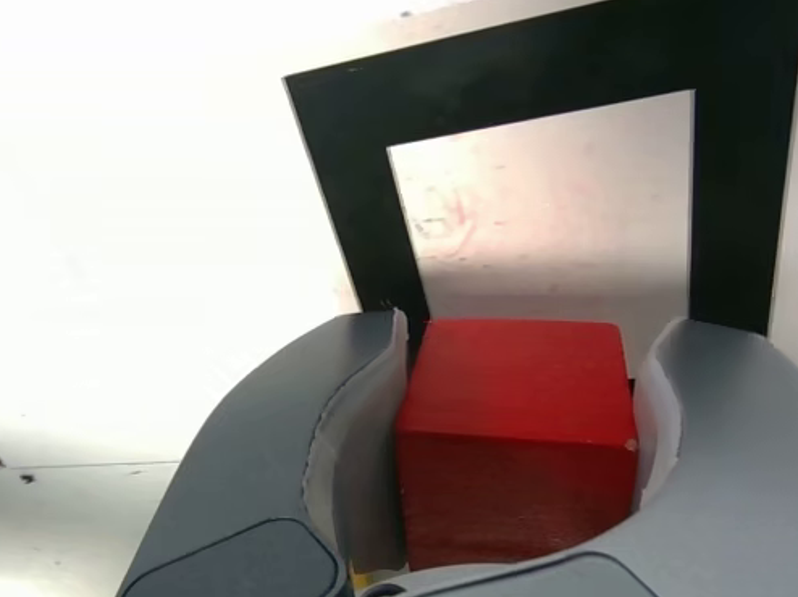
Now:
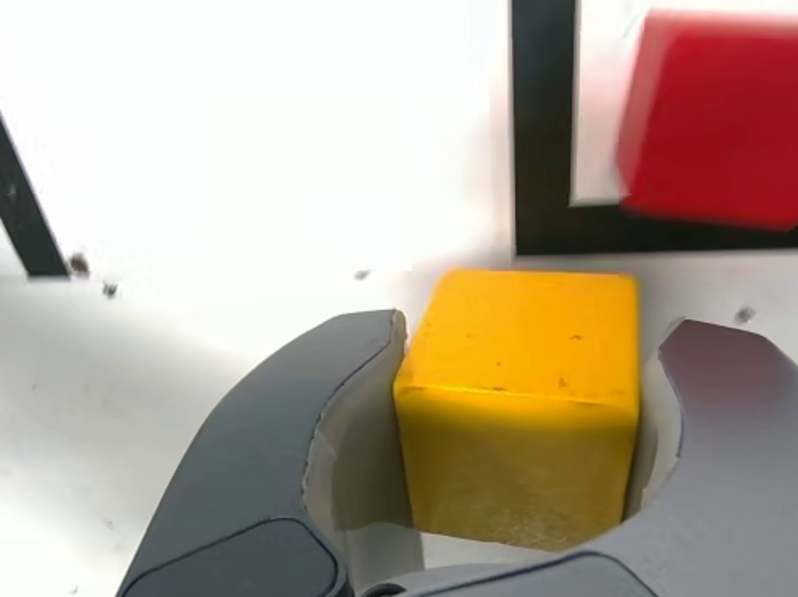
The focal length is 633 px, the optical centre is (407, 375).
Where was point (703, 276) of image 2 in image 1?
hidden
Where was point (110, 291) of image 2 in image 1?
[28, 478]
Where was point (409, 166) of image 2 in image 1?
hidden
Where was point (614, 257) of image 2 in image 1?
hidden
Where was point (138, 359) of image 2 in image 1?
[74, 527]
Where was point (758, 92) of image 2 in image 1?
[575, 372]
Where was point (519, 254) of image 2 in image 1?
hidden
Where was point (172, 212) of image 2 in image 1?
[61, 415]
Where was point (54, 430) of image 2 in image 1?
[19, 581]
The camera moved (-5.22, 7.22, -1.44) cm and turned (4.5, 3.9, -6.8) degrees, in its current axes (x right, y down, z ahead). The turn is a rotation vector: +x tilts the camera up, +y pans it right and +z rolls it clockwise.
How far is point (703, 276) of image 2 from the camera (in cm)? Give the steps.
In image 1: hidden, so can't triangulate
Depth ~ 19.8 cm
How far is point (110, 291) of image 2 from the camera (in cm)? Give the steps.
In image 1: (28, 478)
Lens distortion: small
Corrected for the turn = (28, 478) rotated by (-4.5, -3.9, 6.8) degrees = (-52, 484)
Disparity in y = 484 - 291 = 193 px
Pixels from centre = 484 - 375 = 109 px
Depth = (focal length * move down - pixels from centre * move ahead) / disparity = (633 * 7.22 - 109 * (-1.44)) / 193 = (4570.26 - (-156.96)) / 193 = 4727.22 / 193 = 24.5 cm
